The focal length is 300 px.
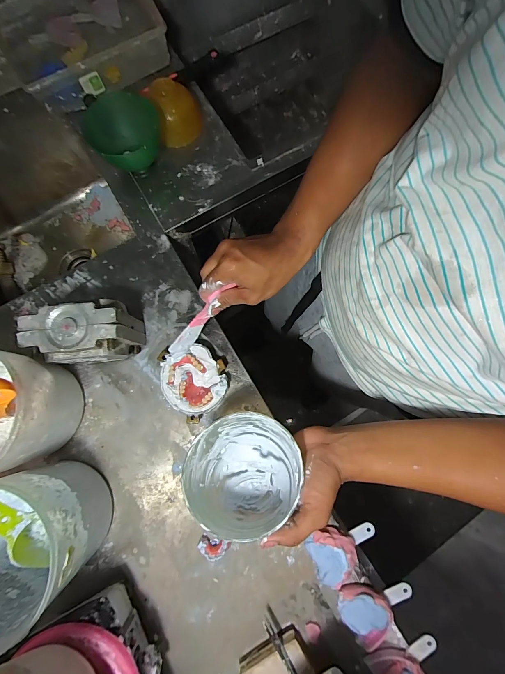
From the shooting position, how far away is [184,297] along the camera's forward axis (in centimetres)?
50.5

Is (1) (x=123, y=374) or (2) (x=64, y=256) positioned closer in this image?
(1) (x=123, y=374)

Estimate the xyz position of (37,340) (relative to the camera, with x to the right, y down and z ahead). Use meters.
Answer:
(-0.271, 0.004, 0.380)

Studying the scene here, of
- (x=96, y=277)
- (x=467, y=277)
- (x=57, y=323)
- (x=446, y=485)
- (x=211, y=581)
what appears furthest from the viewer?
(x=96, y=277)

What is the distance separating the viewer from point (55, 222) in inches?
32.74

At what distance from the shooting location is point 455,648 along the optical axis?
1.077 meters

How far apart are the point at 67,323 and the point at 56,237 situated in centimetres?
59.2

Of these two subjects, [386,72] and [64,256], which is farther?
[64,256]

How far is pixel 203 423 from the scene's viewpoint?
47.7cm

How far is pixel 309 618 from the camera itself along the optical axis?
1.376ft

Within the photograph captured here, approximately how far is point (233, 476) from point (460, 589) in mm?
1396

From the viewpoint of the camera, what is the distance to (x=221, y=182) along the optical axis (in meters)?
0.546

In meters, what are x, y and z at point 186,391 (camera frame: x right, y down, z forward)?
(-0.099, 0.082, 0.450)

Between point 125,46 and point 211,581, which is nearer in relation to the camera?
point 211,581

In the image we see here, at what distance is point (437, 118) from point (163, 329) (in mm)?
423

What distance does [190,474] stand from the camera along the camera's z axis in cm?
34.3

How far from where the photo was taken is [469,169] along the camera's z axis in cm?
20.7

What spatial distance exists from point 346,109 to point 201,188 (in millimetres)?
275

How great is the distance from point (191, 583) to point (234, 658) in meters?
0.109

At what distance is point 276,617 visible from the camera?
0.420 metres

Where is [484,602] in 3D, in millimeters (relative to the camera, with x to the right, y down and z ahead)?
(902, 1033, 1170)

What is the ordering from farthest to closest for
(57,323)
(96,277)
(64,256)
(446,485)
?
(64,256) > (96,277) > (57,323) > (446,485)

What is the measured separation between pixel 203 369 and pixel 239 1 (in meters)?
0.827
